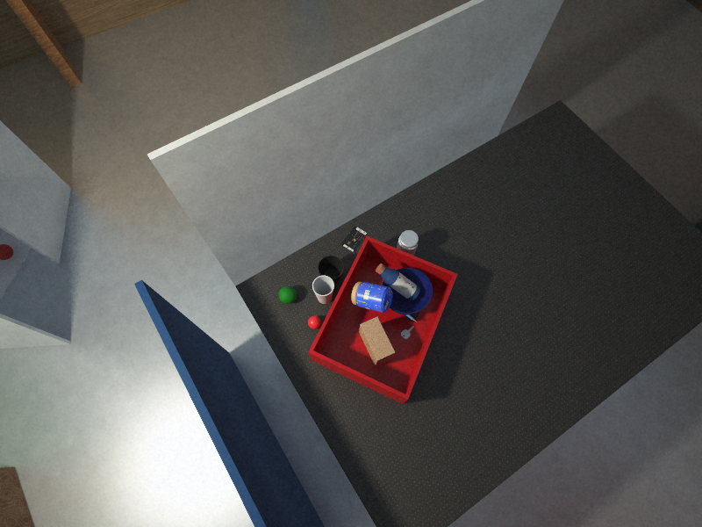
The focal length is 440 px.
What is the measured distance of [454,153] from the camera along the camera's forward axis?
2.062 m

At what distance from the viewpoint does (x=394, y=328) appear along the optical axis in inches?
54.11

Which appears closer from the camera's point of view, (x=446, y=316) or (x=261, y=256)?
(x=446, y=316)

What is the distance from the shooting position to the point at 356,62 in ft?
3.907

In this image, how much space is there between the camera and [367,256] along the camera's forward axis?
4.822 feet

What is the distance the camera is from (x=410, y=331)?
1.372 meters

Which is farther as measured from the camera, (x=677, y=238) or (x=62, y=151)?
(x=62, y=151)

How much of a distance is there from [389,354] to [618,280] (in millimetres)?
826

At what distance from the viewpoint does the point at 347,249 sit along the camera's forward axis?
1.482 metres

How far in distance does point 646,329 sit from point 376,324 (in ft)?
2.844

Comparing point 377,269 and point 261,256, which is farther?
point 261,256

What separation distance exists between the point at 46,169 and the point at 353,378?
1.837 m

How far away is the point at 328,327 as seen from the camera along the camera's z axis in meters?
1.321

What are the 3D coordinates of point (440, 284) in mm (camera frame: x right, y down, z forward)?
(289, 66, 1411)

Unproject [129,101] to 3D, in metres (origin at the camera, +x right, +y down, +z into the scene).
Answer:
(-1.264, -0.924, 2.508)

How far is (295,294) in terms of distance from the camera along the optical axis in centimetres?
137.4

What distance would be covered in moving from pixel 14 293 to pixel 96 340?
0.480 meters
